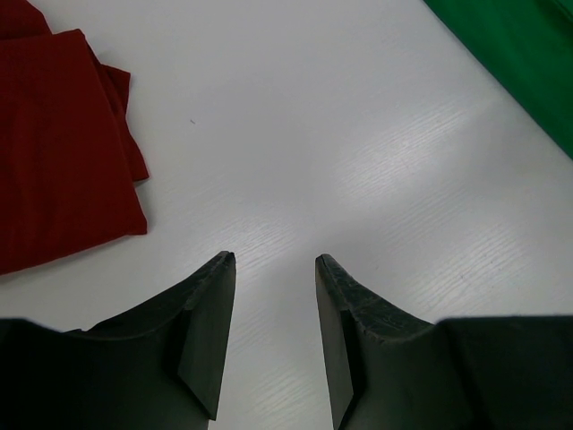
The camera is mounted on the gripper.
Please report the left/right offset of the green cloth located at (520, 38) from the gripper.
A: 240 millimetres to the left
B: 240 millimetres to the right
B
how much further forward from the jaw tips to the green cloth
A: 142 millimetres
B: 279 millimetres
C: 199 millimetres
B
